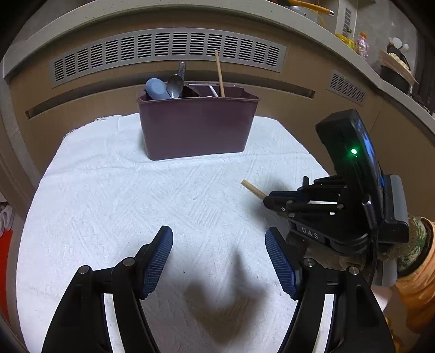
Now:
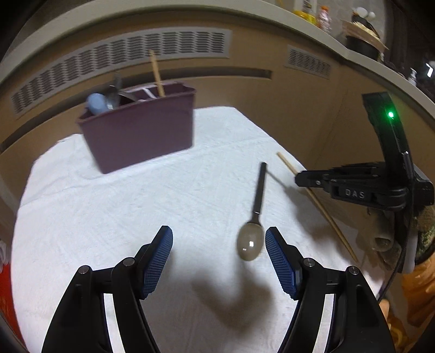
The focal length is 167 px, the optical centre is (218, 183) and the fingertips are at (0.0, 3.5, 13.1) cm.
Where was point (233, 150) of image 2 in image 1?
[280, 160]
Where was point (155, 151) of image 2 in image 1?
[210, 148]
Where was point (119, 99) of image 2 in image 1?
[182, 90]
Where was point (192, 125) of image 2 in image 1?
[249, 131]
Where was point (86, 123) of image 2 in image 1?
[145, 104]
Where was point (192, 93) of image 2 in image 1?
[256, 101]
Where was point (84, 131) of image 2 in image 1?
[141, 112]
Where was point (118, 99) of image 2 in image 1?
[181, 89]
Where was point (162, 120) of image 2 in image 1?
[224, 120]
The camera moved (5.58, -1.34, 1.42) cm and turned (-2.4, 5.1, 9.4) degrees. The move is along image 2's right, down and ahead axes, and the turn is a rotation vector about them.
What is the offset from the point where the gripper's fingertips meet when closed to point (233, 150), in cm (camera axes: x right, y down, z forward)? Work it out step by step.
Same point in image 1: (280, 160)
Lens distortion: too large to triangulate
Estimated depth ≈ 29.6 cm
Right of the camera ≈ 2.7 cm
Down from the camera ≈ -6.0 cm
From the fingertips = (right, down, depth) - fingertips = (2.7, -6.0, 29.6) - (0.0, 3.5, 13.1) = (2.7, -9.5, 16.5) cm
Between the fingers? no
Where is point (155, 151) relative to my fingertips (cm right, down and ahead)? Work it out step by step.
Same point in image 1: (210, 148)
Lens distortion: too large to triangulate
Estimated depth ≈ 26.1 cm
Right of the camera ≈ -10.4 cm
Down from the camera ≈ -5.4 cm
From the fingertips = (right, down, depth) - fingertips = (-10.4, -5.4, 26.1) - (0.0, 3.5, 13.1) = (-10.4, -8.9, 13.0) cm
Between the fingers? no
